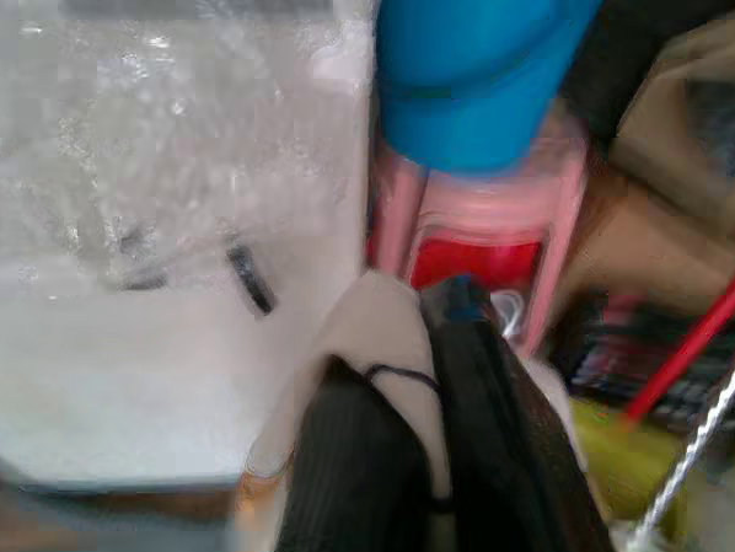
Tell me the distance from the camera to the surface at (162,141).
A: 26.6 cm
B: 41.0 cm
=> A
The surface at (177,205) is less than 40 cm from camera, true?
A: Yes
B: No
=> A
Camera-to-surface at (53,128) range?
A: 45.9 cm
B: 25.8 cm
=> B
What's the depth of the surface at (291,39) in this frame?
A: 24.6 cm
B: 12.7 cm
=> A
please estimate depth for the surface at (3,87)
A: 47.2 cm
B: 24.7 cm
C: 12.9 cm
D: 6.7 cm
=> B
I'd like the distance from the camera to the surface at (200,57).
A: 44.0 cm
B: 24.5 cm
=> B
